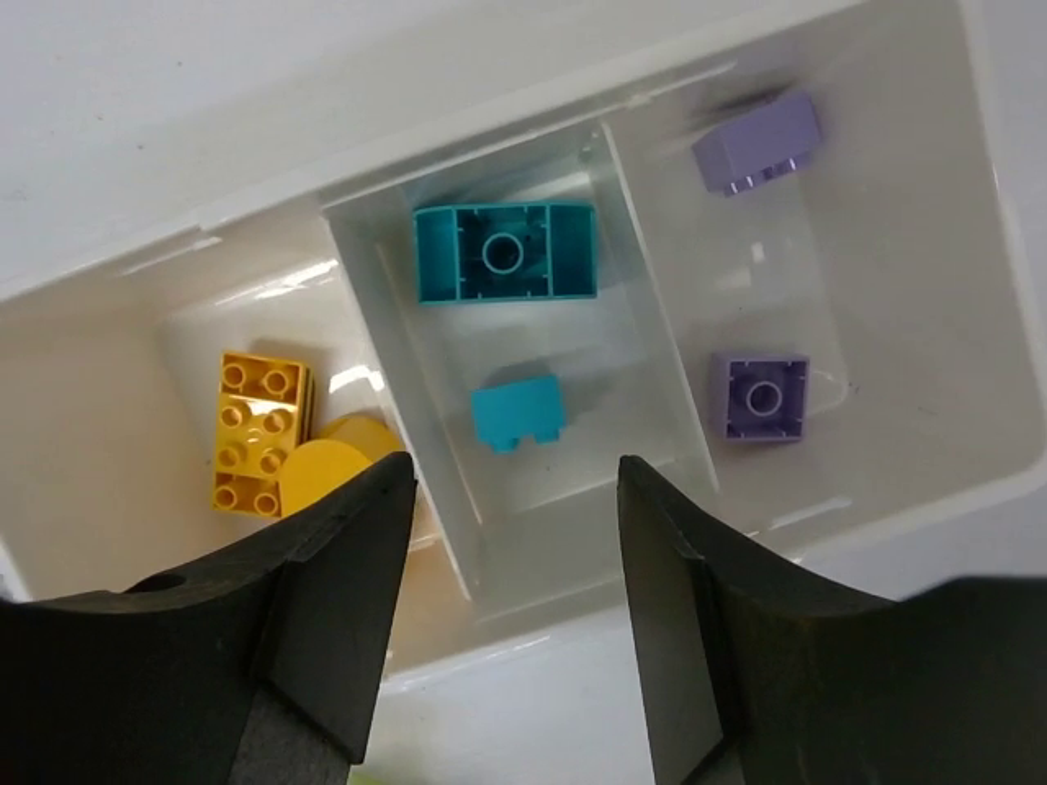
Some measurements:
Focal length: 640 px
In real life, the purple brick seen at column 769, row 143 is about 4 cm long.
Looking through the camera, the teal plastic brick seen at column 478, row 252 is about 21 cm away.
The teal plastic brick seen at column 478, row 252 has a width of 3 cm.
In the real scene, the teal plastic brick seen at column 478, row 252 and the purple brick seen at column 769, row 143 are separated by 11 cm, point to point.
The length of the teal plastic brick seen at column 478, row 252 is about 6 cm.
